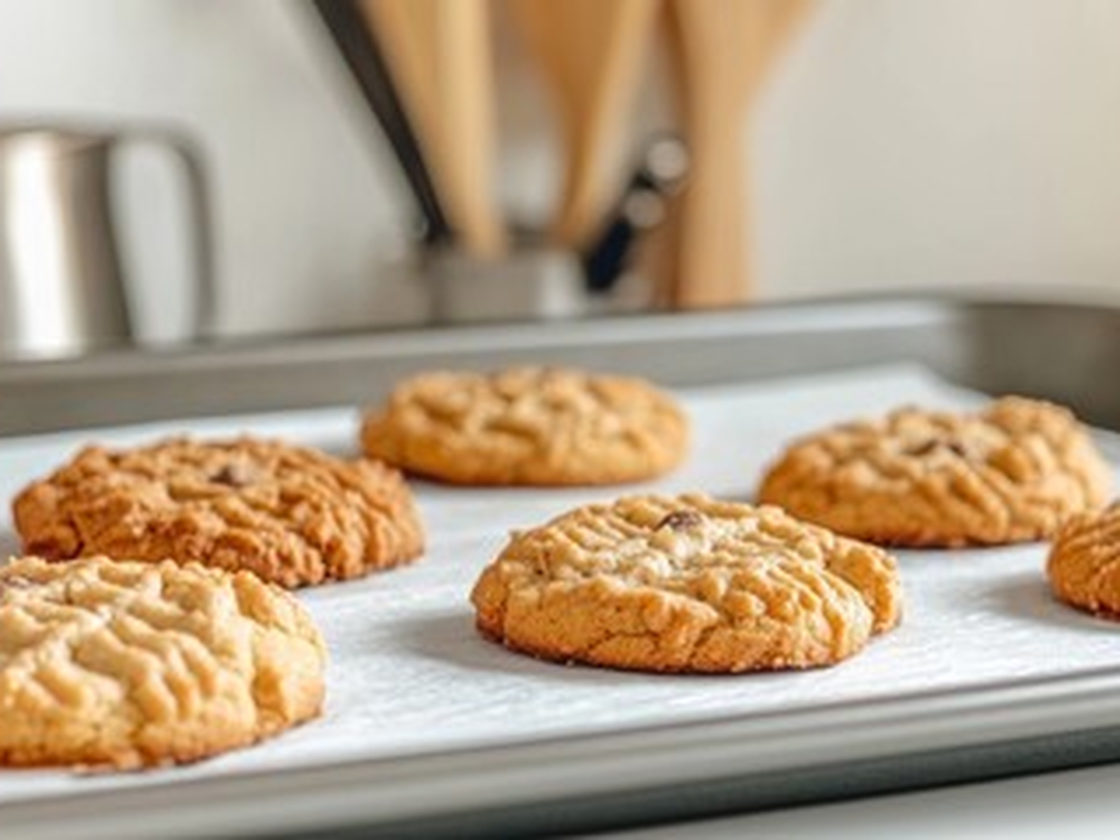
<question>The chocolate chip cookie at pixel (68,663) from the pitcher handle at pixel (197,218), distance? Reply in plain English.</question>
<answer>Approximately 38.6 cm.</answer>
<question>What's the z-distance of the chocolate chip cookie at pixel (68,663) from the camera? Reply in plain English.</question>
<answer>It's roughly 79.2 cm from the lens.</answer>
